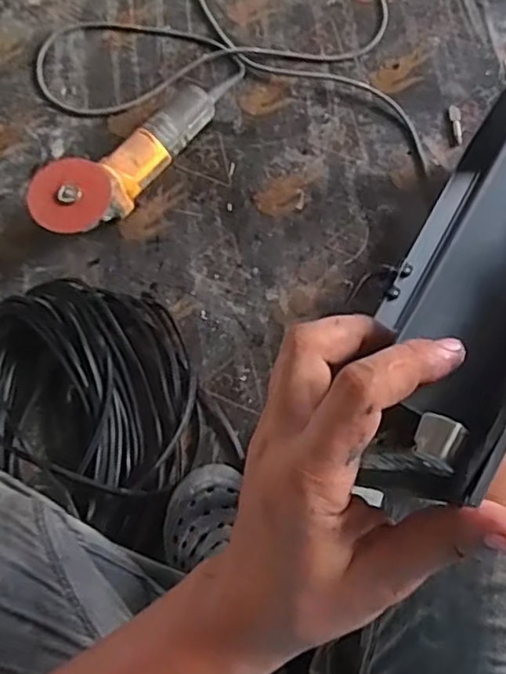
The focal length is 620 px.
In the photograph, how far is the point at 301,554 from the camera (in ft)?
0.74

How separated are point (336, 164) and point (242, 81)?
19.7 centimetres

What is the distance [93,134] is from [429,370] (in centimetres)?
85.5

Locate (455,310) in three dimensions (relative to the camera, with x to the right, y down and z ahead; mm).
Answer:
(80, -11, 237)

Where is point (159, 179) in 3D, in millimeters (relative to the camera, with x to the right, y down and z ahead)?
(-130, -227, 917)

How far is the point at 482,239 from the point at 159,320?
0.66m

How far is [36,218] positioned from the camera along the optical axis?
81.8cm

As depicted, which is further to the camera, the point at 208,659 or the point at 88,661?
the point at 88,661

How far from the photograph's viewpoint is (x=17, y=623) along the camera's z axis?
410 mm

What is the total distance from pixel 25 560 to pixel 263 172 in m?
0.62

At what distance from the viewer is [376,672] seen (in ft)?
1.39

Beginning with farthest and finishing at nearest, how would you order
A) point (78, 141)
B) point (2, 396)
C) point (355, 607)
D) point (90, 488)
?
1. point (78, 141)
2. point (2, 396)
3. point (90, 488)
4. point (355, 607)

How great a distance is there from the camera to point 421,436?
0.21 metres

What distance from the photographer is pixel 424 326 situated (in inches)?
9.18

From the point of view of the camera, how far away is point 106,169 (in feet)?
2.79

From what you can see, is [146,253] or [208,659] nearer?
[208,659]

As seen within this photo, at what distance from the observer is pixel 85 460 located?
2.610 feet

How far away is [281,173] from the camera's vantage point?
89.4 centimetres

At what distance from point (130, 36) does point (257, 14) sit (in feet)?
0.65

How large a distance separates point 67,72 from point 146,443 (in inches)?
22.98

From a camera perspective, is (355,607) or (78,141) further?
(78,141)

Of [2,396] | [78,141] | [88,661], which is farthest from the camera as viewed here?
[78,141]

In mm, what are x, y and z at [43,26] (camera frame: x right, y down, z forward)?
(-319, -484, 1009)
